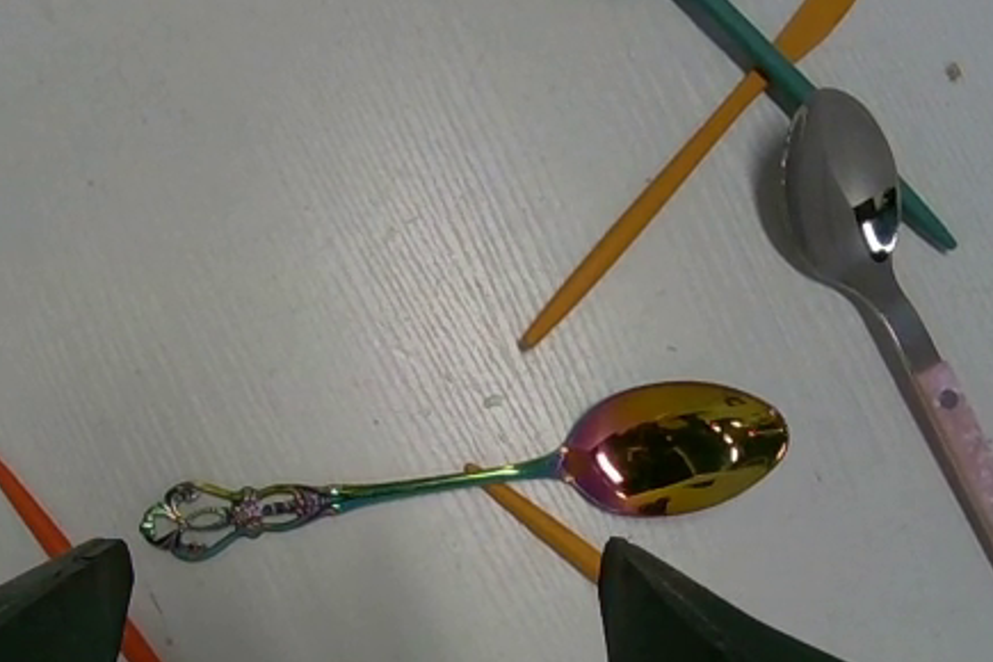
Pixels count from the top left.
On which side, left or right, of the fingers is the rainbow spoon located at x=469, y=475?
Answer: right
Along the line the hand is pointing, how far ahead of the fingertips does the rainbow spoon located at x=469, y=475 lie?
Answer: 0.10 metres
